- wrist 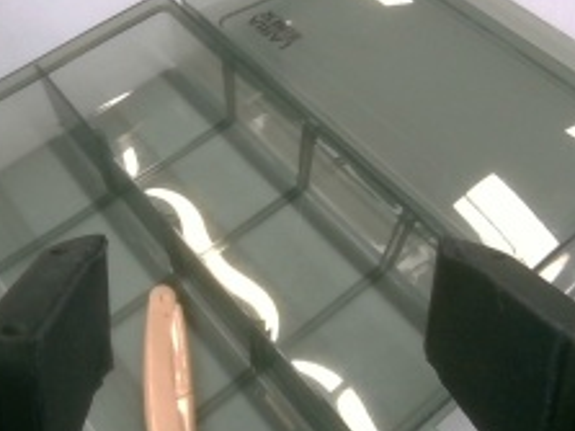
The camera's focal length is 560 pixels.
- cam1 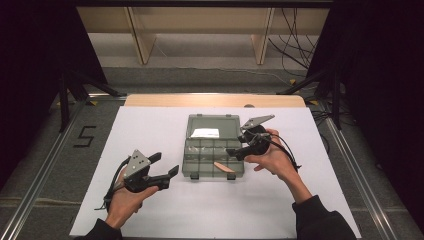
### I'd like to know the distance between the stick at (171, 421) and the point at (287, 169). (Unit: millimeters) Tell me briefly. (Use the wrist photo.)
Looks like 115 mm.

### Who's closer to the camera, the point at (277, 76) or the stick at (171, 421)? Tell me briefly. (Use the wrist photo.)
The nearer one is the stick at (171, 421).

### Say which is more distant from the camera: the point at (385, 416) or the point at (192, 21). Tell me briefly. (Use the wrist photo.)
That's the point at (192, 21).

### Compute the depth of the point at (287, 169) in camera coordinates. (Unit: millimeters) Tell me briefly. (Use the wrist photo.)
Approximately 243 mm.

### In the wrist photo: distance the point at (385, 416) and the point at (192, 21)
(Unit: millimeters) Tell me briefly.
Roughly 174 mm in a straight line.

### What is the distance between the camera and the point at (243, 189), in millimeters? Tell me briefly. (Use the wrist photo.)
The camera is 239 mm from the point at (243, 189).

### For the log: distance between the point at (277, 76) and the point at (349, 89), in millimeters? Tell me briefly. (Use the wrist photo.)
Roughly 35 mm in a straight line.

